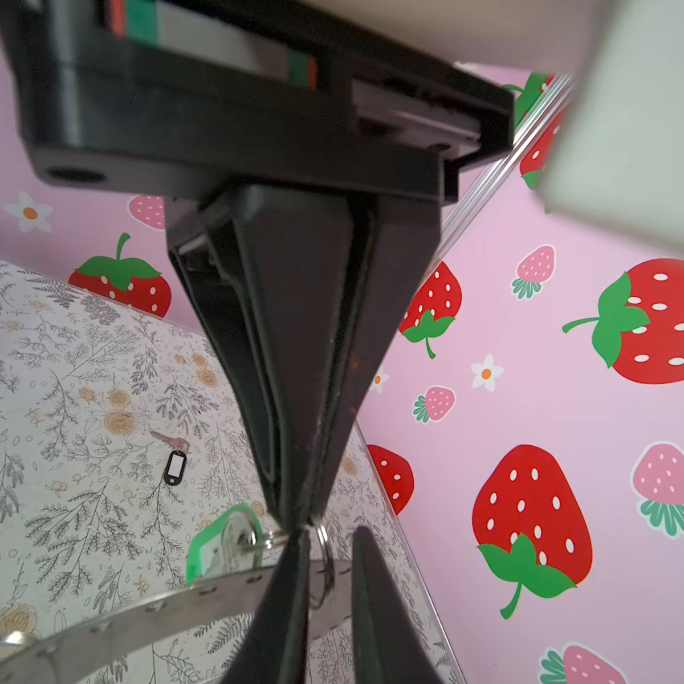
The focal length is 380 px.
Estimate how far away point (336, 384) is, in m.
0.087
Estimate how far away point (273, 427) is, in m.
0.088
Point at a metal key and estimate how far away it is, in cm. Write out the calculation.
Pixel: (178, 443)
Edges: (150, 431), (188, 447)
Apparent size = √((188 - 150)² + (447 - 431)²) = 41 px
Real size ≈ 5.4 cm
Distance from the camera = focal length × real size / apparent size = 380 × 5.4 / 41 = 50.0 cm
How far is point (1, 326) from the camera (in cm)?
49.2
